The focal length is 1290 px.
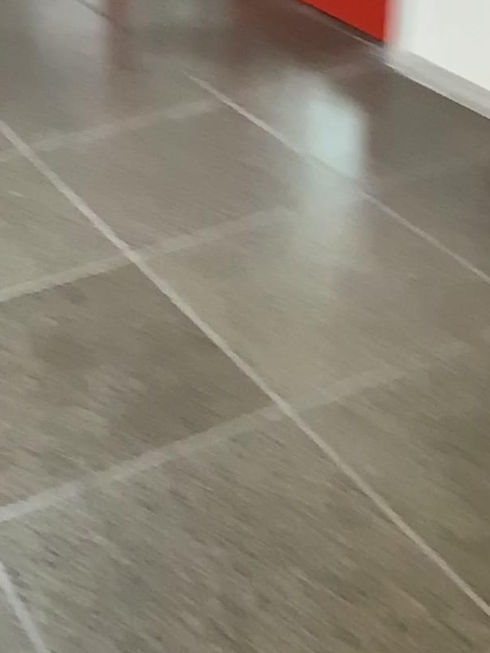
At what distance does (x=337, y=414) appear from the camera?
8.70 feet

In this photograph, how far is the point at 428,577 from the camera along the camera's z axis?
89.8 inches

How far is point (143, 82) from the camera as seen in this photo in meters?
4.03

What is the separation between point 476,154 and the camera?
11.9 feet

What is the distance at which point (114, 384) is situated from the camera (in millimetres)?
2713

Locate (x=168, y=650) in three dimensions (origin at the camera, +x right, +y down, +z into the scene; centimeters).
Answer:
(-12, 51, 214)

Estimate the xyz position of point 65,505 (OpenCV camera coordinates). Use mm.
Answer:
(-331, 327, 2410)

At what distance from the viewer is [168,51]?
13.9 feet

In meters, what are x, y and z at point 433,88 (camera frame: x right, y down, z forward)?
(0.59, -0.74, 3.98)

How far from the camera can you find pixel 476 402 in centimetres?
269

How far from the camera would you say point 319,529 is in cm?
238

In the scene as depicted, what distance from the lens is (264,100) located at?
12.9ft
